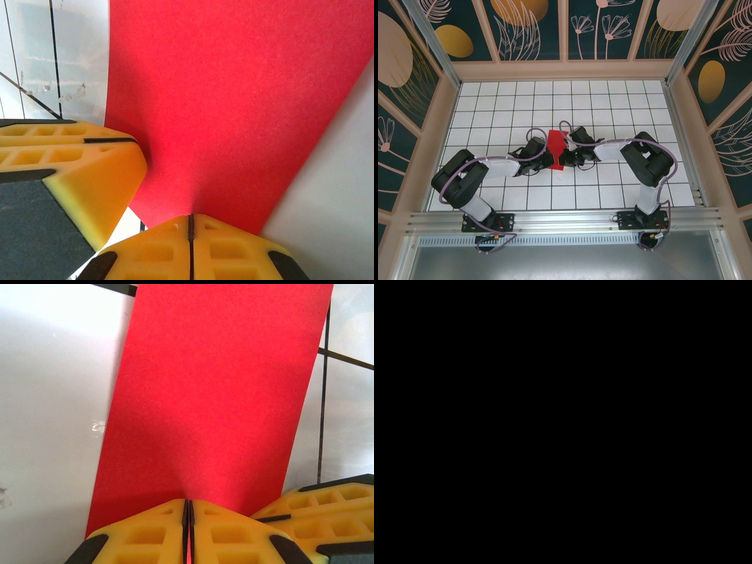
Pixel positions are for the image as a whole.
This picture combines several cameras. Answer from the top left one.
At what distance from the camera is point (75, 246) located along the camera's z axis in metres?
0.079

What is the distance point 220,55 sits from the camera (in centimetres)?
7.0

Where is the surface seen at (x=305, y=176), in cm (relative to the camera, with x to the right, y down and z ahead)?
(3.2, 0.9, 6.1)

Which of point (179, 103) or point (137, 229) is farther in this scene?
point (137, 229)

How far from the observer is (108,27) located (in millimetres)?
105

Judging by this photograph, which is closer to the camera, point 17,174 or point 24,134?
point 17,174

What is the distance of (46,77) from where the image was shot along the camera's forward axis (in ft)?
0.559

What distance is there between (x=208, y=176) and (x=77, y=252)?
0.053 meters

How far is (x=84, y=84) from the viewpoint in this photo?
13.2cm

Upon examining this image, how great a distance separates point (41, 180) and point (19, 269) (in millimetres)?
34

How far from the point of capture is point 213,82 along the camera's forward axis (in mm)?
74

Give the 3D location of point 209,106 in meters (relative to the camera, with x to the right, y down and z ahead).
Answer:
(0.008, -0.012, 0.077)

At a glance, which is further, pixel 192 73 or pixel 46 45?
pixel 46 45

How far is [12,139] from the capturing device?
90mm

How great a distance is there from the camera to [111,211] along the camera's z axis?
8.5cm

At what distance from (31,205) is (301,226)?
7.9cm

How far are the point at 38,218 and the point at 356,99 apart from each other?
0.299 feet

